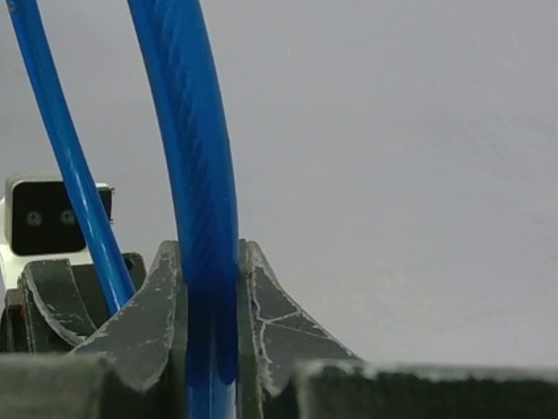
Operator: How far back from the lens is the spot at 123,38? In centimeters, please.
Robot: 55 cm
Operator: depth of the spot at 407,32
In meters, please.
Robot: 0.59 m
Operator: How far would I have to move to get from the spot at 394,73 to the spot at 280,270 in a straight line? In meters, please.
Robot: 0.26 m
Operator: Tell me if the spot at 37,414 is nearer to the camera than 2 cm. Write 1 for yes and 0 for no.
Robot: 0
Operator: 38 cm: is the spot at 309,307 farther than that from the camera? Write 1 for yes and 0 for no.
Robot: 1
